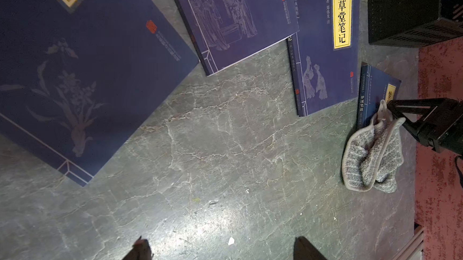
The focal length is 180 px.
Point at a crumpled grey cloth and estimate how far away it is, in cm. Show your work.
Position in the image: (370, 155)
Endpoints: (365, 191), (386, 104)
Span in pixels = √((386 − 365)² + (191 − 104)²) = 89 px
Actual span ≈ 17.3 cm
Depth = focal length × actual span / span in pixels = 180 × 17.3 / 89 = 35.0 cm
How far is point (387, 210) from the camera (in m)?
0.429
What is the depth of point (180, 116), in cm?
18.2
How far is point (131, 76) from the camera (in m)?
0.138
